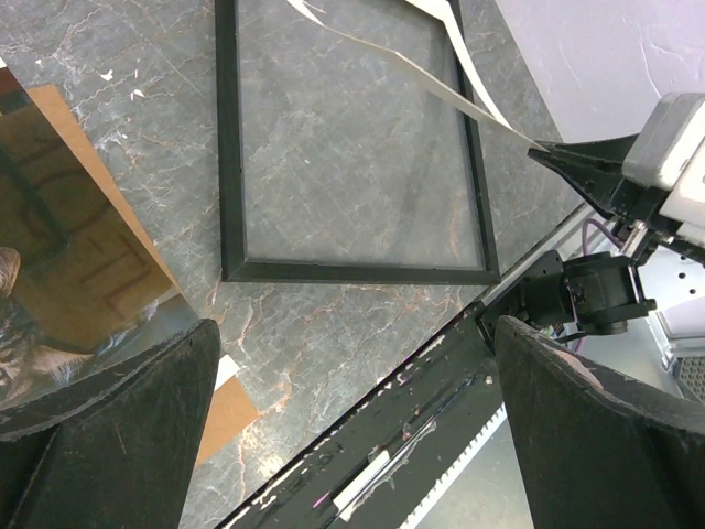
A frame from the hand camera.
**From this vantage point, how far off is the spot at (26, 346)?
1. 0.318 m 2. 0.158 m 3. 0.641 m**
1. 0.318 m

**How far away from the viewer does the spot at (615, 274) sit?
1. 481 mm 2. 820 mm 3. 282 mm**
1. 481 mm

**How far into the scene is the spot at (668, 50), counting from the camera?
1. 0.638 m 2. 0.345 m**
1. 0.638 m

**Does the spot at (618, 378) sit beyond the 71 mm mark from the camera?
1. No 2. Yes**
2. Yes

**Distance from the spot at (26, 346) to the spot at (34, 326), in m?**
0.014 m.

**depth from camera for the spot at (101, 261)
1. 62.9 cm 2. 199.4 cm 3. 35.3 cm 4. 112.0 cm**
3. 35.3 cm

